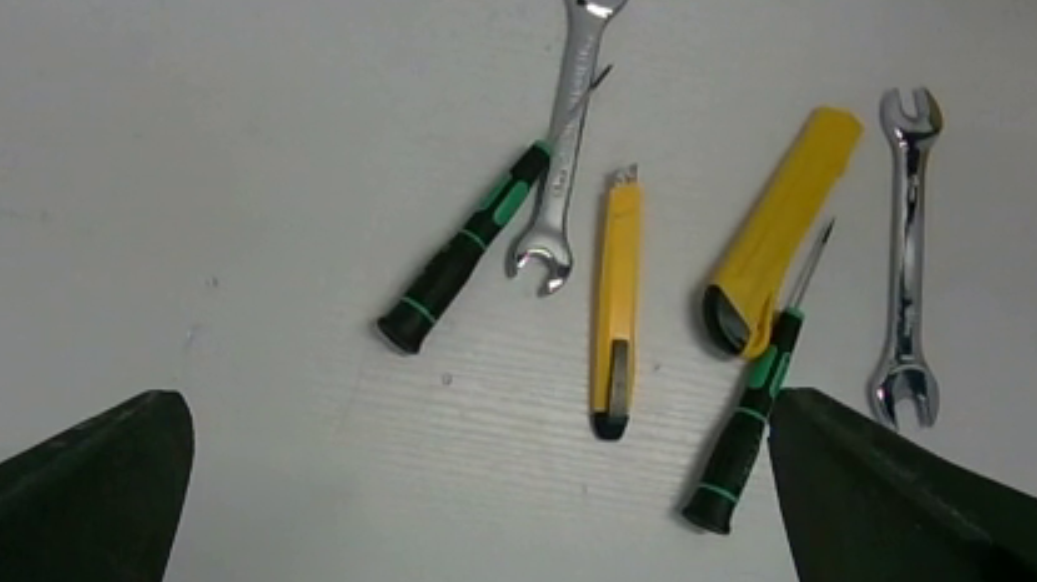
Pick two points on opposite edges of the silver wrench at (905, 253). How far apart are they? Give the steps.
Actual size ≈ 12.8 cm
Opposite edges: (904, 395), (907, 111)
Size in the image = √((907 - 904)² + (395 - 111)²) = 284 px
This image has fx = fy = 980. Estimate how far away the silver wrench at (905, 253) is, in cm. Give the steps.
Depth = focal length · actual size / size in the image = 980 · 12.8 / 284 = 44.2 cm
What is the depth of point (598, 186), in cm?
38.9
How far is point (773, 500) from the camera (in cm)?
38.8
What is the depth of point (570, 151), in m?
0.385
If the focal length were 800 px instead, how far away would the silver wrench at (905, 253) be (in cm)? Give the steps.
Depth = focal length · actual size / size in the image = 800 · 12.8 / 284 = 36.1 cm
